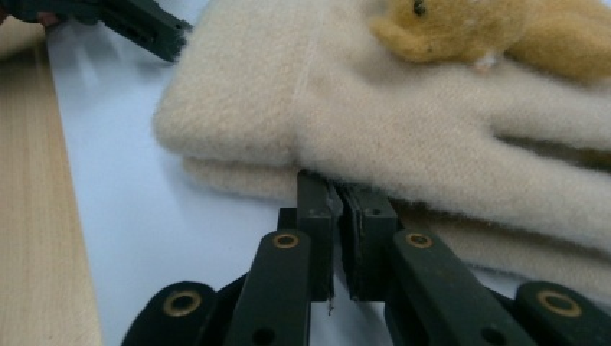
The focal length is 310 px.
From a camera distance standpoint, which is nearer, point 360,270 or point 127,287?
point 360,270

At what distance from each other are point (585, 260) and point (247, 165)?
3.82 inches

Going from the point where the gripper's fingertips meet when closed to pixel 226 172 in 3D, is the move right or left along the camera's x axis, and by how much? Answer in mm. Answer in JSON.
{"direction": "left", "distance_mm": 34}

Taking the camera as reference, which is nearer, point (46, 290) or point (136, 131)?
point (46, 290)

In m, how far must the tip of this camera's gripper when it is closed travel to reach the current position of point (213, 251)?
0.05

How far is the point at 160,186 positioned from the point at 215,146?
0.187 feet

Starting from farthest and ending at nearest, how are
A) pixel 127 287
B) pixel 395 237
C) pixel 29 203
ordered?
pixel 29 203, pixel 127 287, pixel 395 237

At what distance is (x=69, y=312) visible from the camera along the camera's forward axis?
0.11 metres

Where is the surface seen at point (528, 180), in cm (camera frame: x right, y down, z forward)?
(5.1, 0.2, 7.1)

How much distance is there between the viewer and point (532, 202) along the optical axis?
0.229 feet

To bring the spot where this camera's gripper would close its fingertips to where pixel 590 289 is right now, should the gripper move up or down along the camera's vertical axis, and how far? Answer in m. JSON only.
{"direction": "down", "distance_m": 0.021}

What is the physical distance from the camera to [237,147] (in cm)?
9.0

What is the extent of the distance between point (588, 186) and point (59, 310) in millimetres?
162

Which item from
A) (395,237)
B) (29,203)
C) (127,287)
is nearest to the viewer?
(395,237)

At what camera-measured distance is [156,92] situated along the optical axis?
160mm

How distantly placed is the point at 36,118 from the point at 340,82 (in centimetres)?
16.2

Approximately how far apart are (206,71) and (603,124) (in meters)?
0.11

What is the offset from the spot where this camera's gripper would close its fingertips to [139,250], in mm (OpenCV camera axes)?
(-72, 21, 6)

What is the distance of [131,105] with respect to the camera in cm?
15.8

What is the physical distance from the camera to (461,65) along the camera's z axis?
0.292 feet

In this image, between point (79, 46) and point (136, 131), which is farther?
point (79, 46)

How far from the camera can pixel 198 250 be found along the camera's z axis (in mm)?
117

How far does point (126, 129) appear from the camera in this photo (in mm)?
150

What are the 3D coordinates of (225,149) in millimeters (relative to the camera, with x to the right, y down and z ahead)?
(-23, -7, 90)

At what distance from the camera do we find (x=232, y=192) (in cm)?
10.7

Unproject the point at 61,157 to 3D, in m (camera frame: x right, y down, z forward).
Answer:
(-0.113, -0.007, 0.144)

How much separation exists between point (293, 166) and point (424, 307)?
0.06 metres
